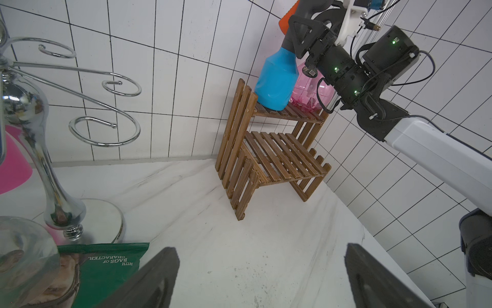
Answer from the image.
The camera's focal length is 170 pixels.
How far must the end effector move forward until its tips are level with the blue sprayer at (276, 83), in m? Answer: 0.365
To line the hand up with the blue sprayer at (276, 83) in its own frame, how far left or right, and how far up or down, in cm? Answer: 5.2 right; 4.6 up
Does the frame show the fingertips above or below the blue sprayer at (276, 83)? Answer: below
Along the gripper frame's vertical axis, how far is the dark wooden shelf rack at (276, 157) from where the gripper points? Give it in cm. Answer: 14.8 down
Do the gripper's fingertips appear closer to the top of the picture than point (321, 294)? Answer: yes
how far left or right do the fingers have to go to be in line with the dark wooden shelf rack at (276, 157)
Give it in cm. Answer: 6.6 right
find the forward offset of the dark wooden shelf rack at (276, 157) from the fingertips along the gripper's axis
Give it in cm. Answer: 38.4
